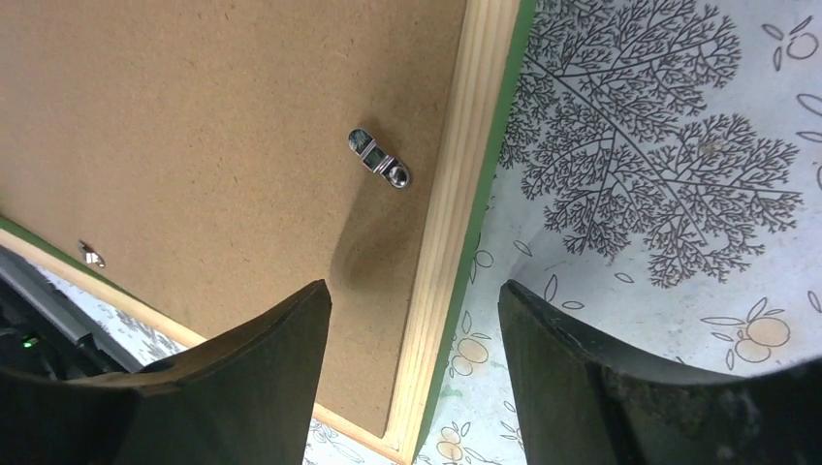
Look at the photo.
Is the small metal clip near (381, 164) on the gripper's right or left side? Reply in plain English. To grasp the small metal clip near (381, 164), the jaws have to slide left.
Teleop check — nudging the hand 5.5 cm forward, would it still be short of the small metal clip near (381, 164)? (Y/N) N
